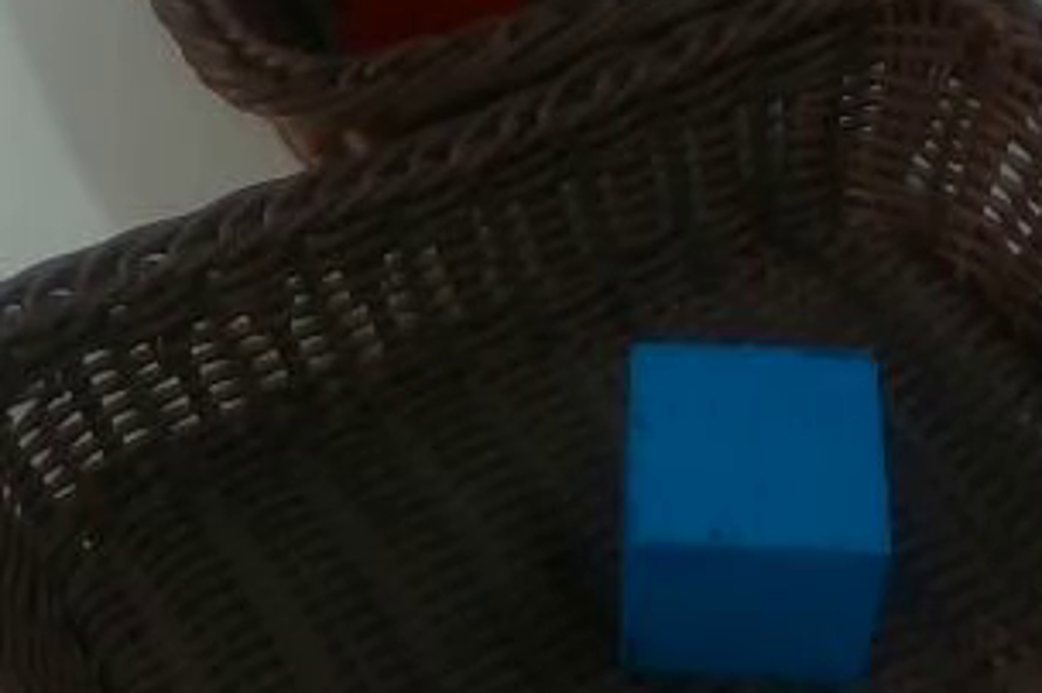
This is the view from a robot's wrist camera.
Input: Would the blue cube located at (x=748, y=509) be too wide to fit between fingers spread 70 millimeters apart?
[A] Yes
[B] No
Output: B
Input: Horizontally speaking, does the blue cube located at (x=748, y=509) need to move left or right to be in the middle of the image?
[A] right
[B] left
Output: B
